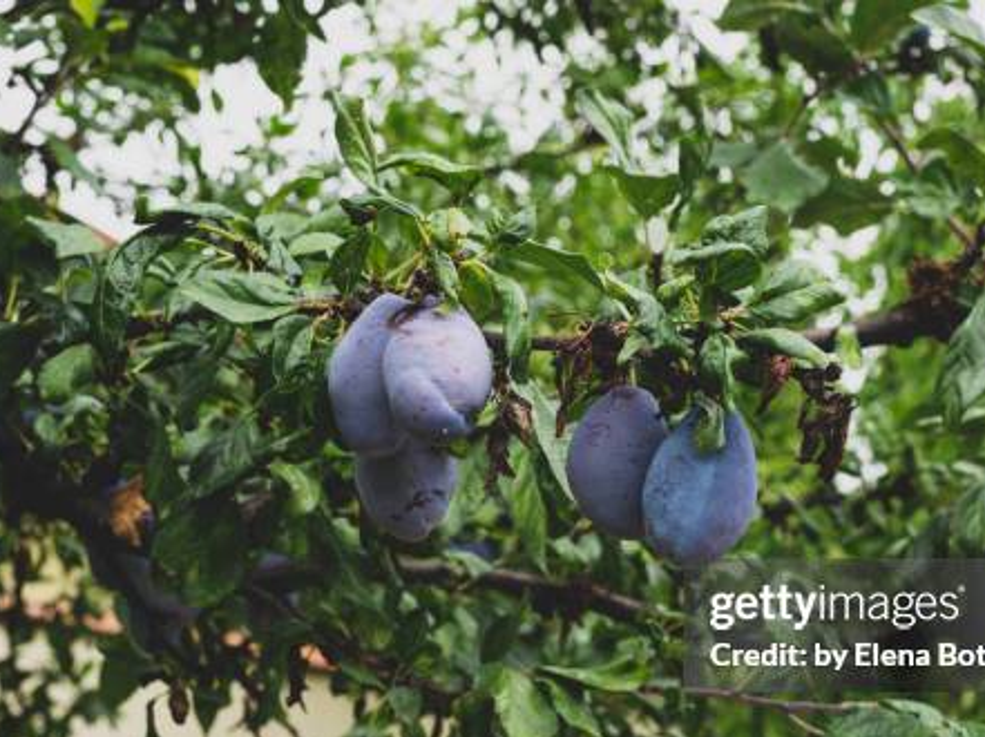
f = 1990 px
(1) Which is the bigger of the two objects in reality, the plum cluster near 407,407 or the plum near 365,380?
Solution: plum cluster
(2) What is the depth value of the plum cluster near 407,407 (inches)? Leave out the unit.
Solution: 22
